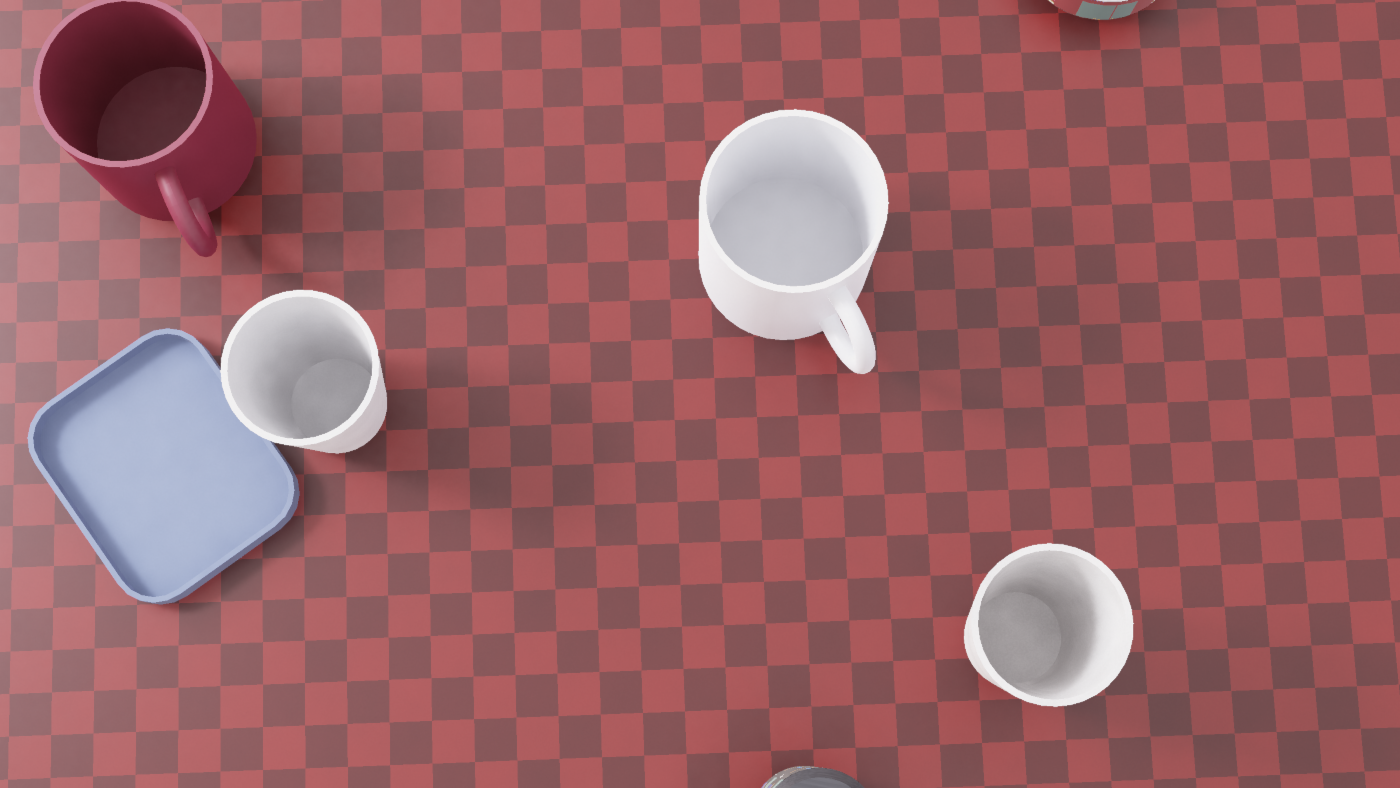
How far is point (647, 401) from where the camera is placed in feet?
3.50

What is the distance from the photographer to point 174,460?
1.06 metres

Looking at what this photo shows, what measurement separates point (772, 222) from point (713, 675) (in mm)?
234

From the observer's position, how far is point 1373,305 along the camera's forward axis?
3.530 feet

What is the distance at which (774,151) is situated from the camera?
40.63 inches

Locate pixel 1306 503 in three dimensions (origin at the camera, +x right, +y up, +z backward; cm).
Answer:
(30.7, -5.5, -105.8)

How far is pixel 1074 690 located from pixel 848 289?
0.707 feet

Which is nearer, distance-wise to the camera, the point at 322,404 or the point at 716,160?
the point at 716,160

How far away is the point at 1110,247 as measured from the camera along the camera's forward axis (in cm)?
108.1

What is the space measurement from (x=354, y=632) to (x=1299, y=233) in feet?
1.72

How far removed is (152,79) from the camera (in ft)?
3.58

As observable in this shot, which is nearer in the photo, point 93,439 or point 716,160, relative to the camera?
point 716,160

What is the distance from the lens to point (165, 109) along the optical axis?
1.09 m

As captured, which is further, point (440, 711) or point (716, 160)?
point (440, 711)

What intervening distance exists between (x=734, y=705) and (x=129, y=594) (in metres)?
0.30

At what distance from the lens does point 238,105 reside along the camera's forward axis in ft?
3.44

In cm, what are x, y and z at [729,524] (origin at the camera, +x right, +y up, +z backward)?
(1.5, -6.6, -105.6)
